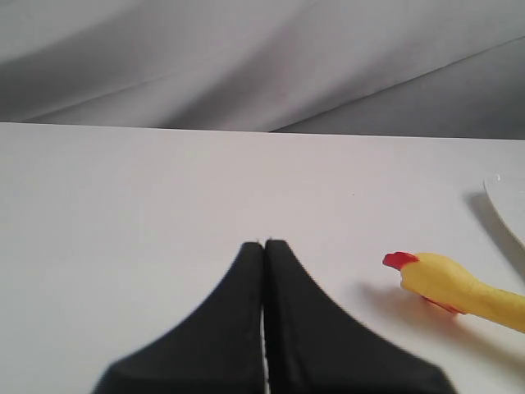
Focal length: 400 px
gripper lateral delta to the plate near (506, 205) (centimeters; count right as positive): 27.1
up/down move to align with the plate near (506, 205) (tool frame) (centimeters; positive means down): 11.5
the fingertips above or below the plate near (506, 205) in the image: below
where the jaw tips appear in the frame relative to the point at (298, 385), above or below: above
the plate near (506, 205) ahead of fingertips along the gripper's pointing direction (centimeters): 31.3
